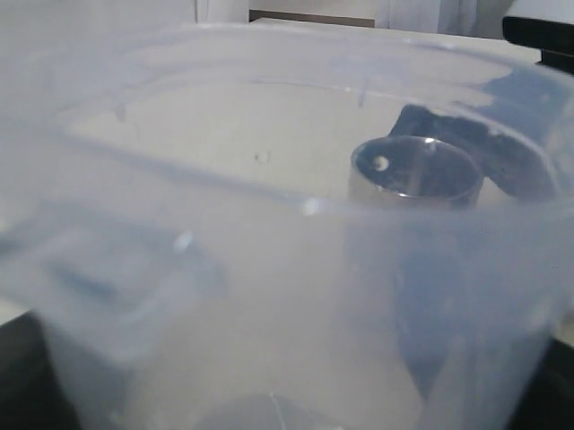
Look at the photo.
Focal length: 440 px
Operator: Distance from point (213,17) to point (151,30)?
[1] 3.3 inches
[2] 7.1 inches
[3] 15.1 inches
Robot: [2] 7.1 inches
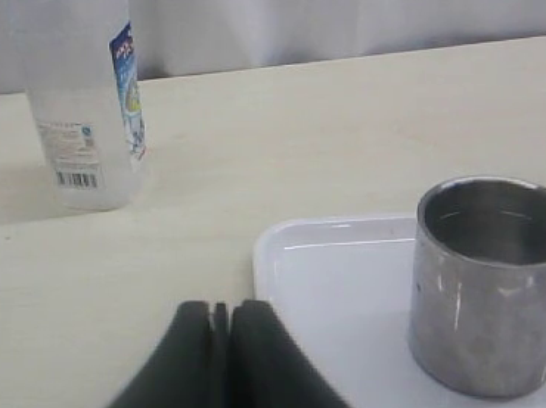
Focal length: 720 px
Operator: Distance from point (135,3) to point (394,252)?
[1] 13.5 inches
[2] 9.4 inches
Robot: [1] 13.5 inches
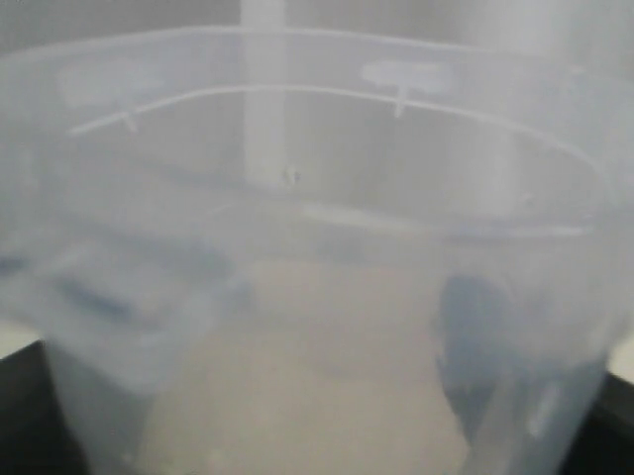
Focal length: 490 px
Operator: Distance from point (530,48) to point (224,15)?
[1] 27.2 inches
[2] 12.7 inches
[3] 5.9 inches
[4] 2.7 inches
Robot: [3] 5.9 inches
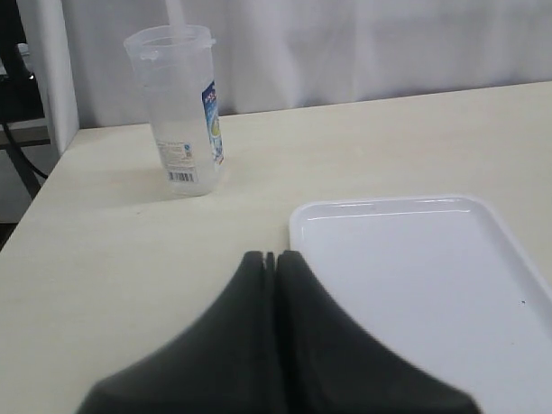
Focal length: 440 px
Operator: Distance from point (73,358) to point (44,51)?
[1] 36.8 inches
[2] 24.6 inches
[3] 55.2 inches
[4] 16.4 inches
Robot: [4] 16.4 inches
